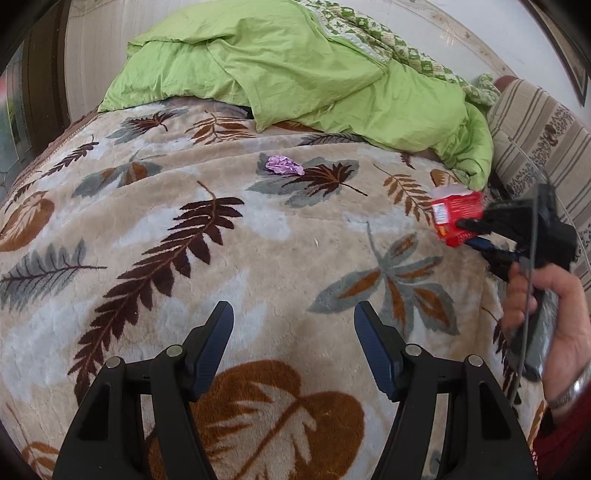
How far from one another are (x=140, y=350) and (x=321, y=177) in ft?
0.906

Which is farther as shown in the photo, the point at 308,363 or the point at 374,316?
the point at 308,363

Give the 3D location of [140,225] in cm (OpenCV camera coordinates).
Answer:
(-14.3, -1.9, 17.6)

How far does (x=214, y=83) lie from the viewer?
32.8 centimetres

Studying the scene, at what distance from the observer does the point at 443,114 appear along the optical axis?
404mm

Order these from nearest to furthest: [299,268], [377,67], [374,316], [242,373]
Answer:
[374,316], [242,373], [299,268], [377,67]

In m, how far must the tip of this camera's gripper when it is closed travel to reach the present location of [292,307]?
0.034

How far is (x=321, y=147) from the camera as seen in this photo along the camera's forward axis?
0.357 metres

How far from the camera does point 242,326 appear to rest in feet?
0.475

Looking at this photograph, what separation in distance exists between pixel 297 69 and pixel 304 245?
1.135ft

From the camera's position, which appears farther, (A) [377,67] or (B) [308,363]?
(A) [377,67]

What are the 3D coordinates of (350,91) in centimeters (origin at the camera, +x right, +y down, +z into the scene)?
(11.8, -32.5, 38.8)

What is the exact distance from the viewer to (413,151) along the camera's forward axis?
0.466m

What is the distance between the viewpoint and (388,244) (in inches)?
9.14

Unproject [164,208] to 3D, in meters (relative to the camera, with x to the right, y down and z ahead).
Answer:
(-0.127, -0.036, 0.194)

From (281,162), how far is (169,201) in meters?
0.145

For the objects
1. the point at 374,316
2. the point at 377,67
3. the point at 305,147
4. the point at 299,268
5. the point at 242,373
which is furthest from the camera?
the point at 377,67

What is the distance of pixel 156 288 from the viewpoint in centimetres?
14.4

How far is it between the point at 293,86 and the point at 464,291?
425mm

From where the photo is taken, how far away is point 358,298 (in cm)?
18.1

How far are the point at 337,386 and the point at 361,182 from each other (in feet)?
0.876

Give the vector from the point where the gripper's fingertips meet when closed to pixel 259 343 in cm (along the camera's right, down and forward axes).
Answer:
(-2.3, 3.0, 0.9)

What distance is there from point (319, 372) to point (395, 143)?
491 millimetres

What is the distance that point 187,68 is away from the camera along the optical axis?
0.307 metres

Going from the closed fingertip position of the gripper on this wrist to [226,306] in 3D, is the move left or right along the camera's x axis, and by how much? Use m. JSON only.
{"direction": "left", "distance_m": 0.035}

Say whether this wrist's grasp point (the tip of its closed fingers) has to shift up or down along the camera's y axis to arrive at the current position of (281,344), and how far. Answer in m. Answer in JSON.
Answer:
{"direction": "down", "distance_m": 0.031}

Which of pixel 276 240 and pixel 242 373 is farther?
pixel 276 240
